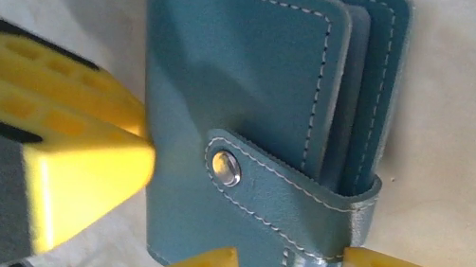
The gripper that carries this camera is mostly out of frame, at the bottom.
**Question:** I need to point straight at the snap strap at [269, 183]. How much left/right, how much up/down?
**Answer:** left 0.5 cm, then up 2.0 cm

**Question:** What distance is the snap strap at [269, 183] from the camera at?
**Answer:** 9.1 cm

